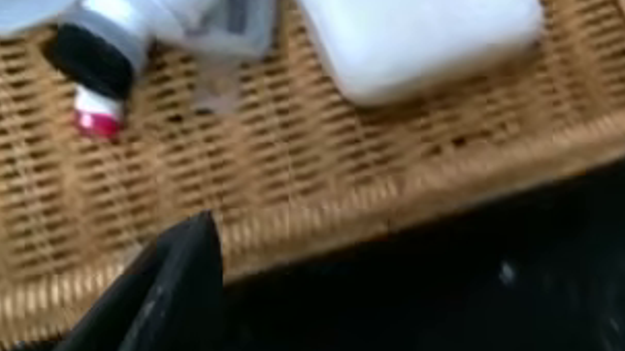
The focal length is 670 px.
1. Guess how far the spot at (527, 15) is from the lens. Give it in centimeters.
I'd say 24.5 cm.
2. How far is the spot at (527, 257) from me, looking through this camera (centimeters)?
The camera is 25.6 cm from the spot at (527, 257).
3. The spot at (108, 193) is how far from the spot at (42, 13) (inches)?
~2.5 in
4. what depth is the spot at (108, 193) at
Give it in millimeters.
247 mm, roughly.
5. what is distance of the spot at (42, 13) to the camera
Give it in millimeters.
Maybe 249 mm.
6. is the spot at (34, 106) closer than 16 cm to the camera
nope
